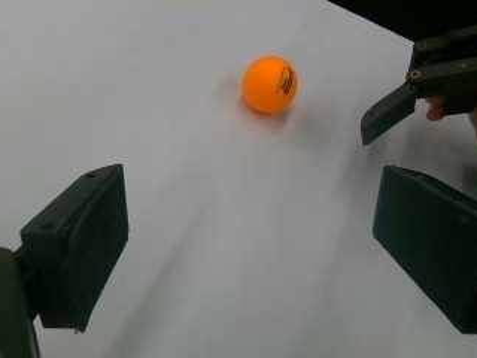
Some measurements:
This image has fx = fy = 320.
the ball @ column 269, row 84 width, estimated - 1.5 inches.
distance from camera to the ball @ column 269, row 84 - 8.6 inches.
